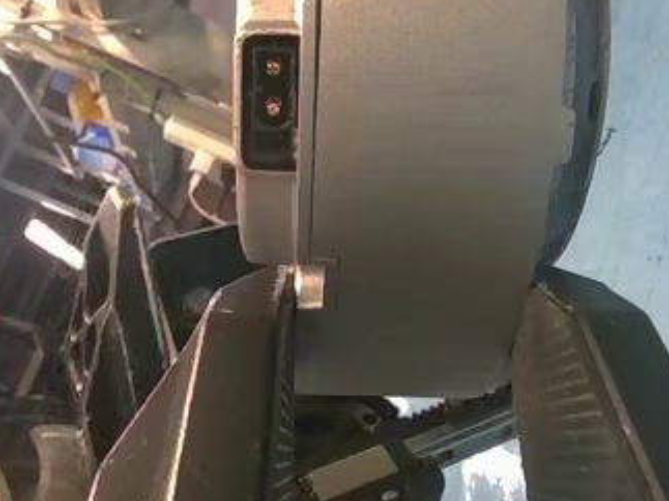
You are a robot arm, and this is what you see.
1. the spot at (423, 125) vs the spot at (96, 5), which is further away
the spot at (96, 5)
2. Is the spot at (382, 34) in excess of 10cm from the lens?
no
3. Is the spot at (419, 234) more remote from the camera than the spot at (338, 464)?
no
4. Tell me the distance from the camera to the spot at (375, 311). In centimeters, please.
9.1cm
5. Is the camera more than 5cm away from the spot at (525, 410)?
yes
